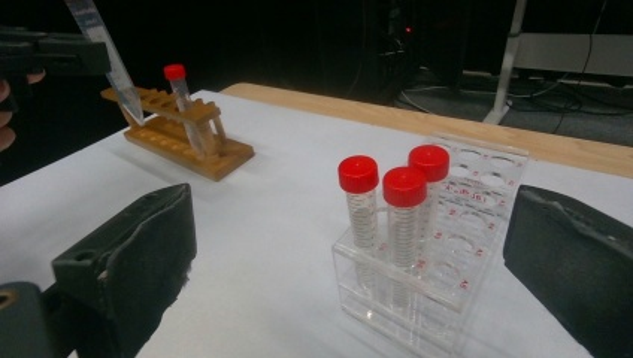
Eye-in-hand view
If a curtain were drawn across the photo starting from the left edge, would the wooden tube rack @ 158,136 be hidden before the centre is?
yes
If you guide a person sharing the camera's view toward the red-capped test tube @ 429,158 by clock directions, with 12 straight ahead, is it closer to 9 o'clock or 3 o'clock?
3 o'clock
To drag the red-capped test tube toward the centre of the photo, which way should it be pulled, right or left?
left
